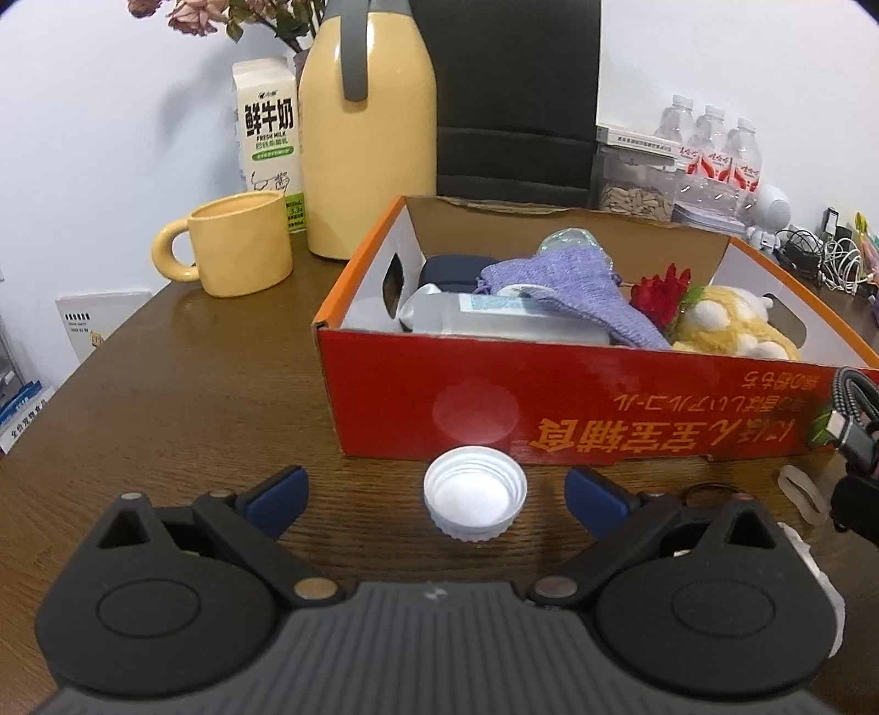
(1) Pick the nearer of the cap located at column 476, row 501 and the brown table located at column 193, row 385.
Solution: cap
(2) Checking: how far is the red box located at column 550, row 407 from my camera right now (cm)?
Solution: 15.9
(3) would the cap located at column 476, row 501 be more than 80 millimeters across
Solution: No
